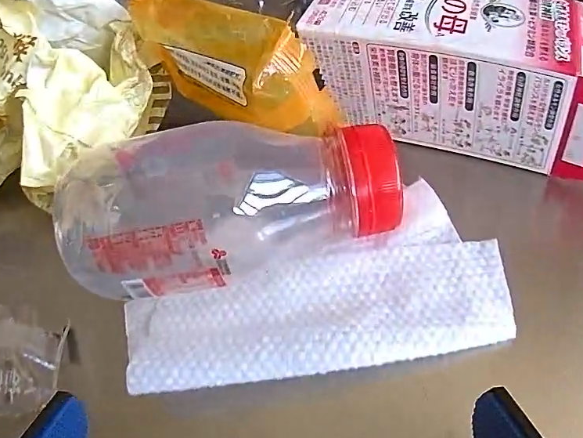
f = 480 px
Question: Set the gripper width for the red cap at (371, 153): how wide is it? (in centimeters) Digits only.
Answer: 1.7

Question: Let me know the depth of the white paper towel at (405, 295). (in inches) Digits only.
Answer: 6.5

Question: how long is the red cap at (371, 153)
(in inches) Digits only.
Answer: 1.5

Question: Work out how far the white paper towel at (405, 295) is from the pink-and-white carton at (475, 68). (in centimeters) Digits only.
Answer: 8.5

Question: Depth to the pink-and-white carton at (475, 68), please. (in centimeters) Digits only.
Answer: 15.2

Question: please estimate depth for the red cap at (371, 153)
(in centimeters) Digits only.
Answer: 15.3

